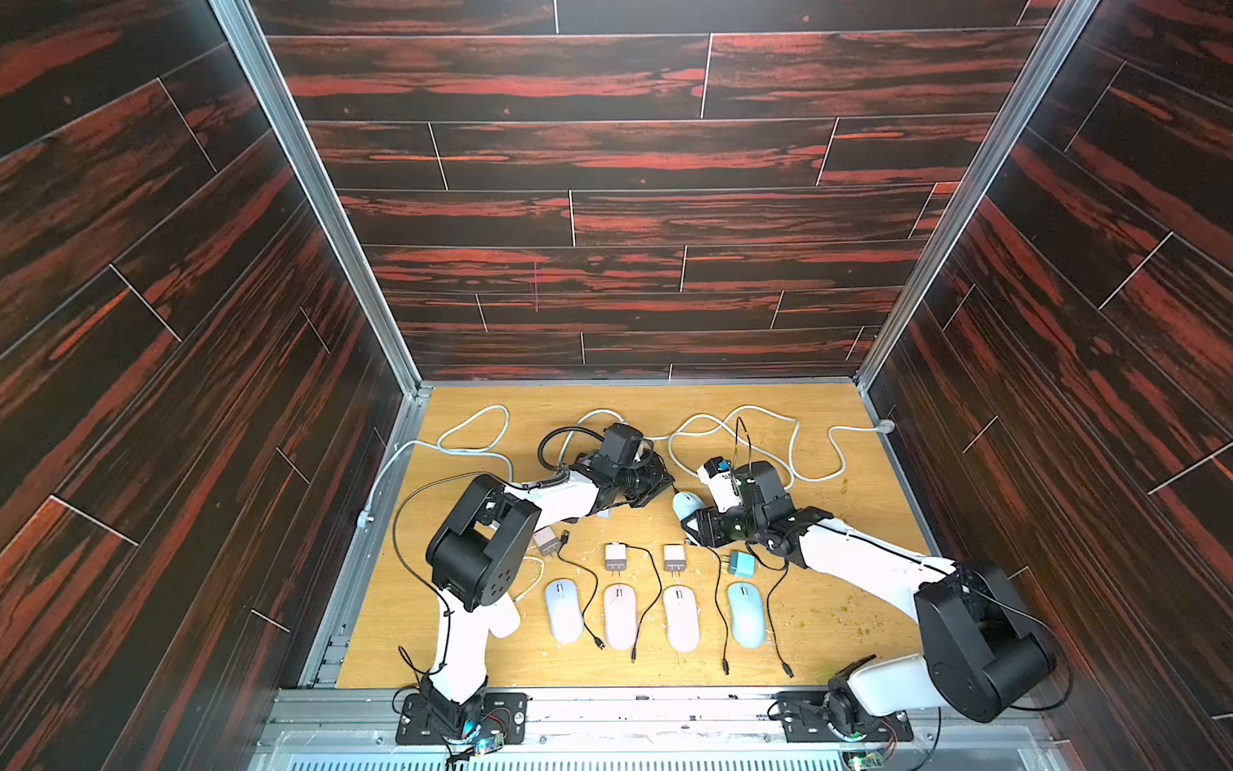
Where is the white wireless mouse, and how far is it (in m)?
(512, 617), 0.850 m
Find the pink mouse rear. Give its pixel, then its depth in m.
(684, 629), 0.834 m
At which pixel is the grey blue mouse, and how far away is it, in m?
(748, 622), 0.833 m
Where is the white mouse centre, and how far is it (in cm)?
(562, 596), 84.7 cm
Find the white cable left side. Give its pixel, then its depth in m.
(365, 518), 1.012 m
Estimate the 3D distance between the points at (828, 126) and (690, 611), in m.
0.865
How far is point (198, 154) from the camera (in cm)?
63.6
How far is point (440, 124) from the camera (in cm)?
79.4
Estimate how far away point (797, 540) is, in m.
0.632
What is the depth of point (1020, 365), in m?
0.773
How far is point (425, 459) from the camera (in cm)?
109.7
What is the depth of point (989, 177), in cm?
83.8
